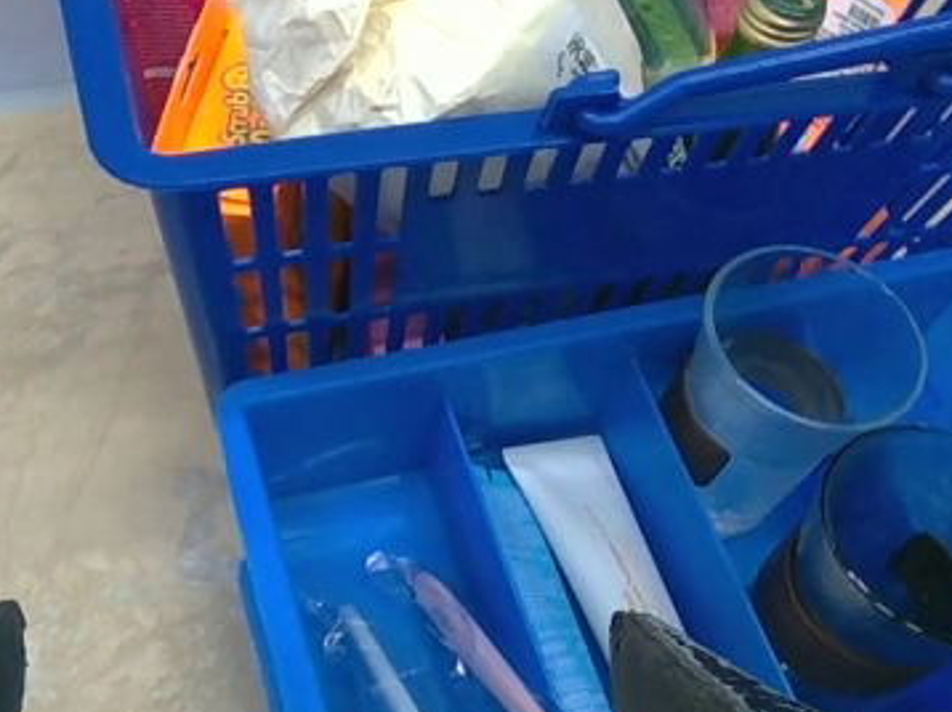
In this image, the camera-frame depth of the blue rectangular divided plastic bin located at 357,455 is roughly 430 mm.
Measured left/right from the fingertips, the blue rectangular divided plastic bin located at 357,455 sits 4 mm to the right.
